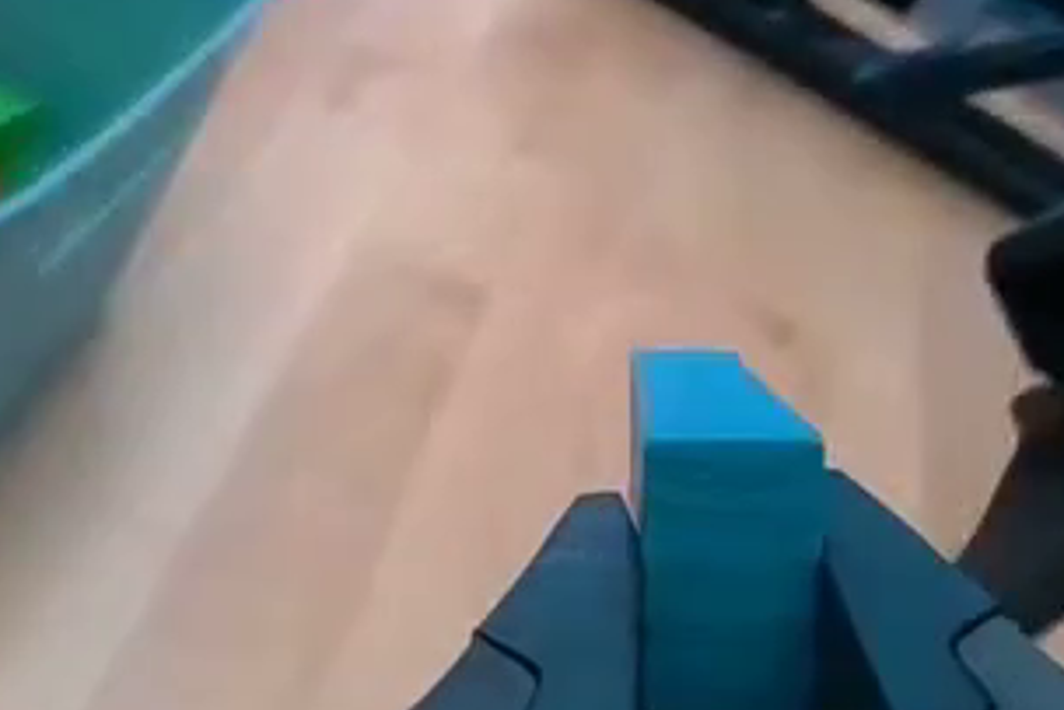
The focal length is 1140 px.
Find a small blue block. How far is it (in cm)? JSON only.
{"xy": [733, 480], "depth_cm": 8.5}
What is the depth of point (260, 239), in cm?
37.0
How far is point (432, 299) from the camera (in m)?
0.387
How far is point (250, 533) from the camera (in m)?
0.298
